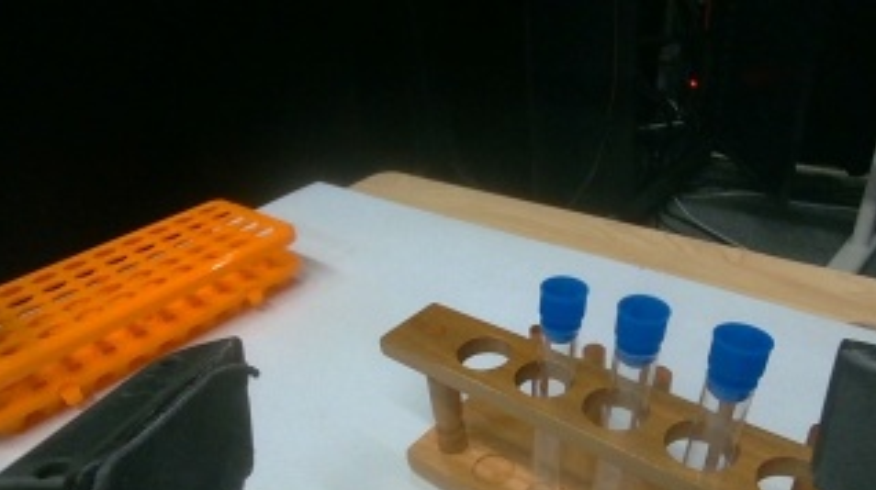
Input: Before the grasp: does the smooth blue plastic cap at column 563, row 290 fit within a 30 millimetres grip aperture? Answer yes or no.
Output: yes
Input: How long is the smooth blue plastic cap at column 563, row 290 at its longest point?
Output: About 22 millimetres, I think.
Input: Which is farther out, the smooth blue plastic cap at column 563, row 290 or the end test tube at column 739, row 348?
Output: The smooth blue plastic cap is more distant.
